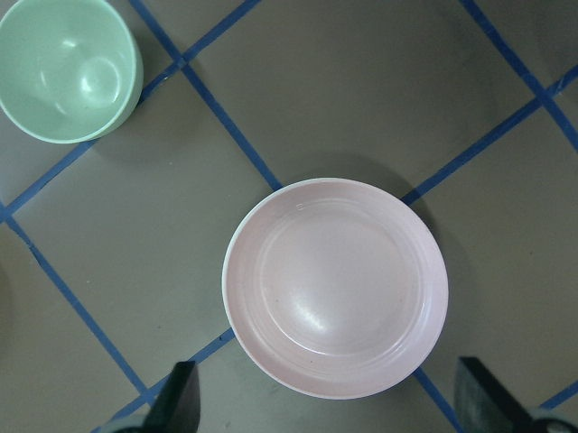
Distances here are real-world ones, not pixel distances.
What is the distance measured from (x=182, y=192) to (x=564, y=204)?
36.5cm

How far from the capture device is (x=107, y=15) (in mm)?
364

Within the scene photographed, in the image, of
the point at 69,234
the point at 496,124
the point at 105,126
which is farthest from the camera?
the point at 69,234

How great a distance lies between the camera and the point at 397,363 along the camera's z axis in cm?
39.3

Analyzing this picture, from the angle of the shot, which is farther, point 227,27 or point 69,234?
point 69,234

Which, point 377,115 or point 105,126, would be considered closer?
point 105,126

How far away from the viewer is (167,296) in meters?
0.43

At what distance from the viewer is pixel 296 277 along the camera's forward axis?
0.41 meters

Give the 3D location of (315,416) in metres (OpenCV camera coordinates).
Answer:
(0.023, 0.204, 0.424)

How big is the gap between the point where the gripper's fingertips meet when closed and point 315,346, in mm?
261

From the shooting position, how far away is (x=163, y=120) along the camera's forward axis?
0.41 meters

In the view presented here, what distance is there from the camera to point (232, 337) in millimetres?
425

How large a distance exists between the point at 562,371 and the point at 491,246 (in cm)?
14.0

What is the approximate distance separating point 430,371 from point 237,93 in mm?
331

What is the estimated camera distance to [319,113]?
0.40 meters

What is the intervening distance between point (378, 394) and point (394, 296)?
103 mm

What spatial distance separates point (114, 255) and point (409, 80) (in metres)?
0.34

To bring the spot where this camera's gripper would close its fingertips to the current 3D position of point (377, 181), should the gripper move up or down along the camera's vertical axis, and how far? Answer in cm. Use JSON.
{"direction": "up", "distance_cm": 9.1}

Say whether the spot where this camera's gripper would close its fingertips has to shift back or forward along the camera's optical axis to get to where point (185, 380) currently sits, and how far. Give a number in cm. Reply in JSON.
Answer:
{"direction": "back", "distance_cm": 3.1}

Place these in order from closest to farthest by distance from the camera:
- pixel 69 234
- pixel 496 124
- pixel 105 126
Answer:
1. pixel 105 126
2. pixel 496 124
3. pixel 69 234

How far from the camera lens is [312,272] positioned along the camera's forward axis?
1.336 ft

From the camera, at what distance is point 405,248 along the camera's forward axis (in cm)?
39.5

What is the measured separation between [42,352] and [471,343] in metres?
0.44

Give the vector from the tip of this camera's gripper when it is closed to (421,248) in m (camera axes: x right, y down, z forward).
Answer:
(0.108, -0.028, 0.229)

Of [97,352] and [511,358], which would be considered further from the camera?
[97,352]

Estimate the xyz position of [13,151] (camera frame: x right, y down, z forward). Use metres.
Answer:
(-0.288, -0.067, 0.429)

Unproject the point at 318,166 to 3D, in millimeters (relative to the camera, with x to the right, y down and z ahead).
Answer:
(24, -48, 404)
